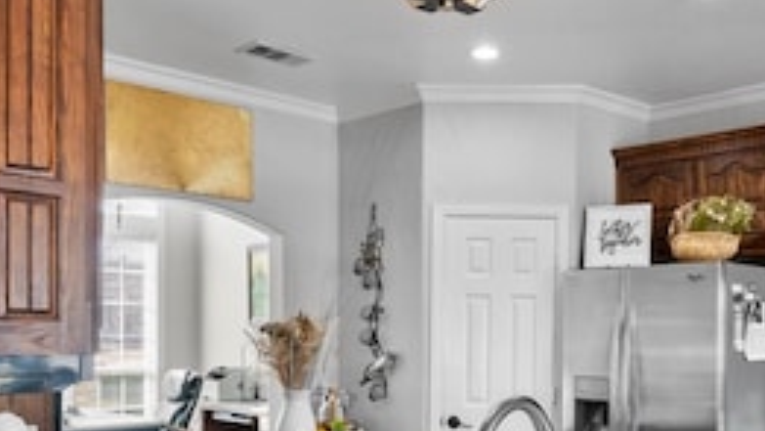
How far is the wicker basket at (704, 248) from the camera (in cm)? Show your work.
Opposite edges: (669, 244), (740, 244)
True size ≈ 36.4 cm
Apparent size = 740 − 669 = 71 px
Focal length ≈ 930 px
Distance = focal length × true size / apparent size = 930 × 36.4 / 71 = 476.8 cm
